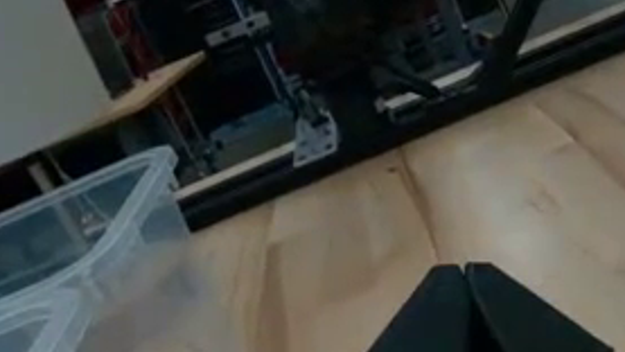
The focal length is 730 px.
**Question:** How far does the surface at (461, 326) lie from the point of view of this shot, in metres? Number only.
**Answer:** 0.082

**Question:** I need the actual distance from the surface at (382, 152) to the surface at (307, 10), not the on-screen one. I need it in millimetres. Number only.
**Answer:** 233

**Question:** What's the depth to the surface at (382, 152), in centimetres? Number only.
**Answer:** 74.0

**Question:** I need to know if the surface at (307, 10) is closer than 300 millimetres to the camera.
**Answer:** No

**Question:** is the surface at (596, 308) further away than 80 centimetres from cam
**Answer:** No

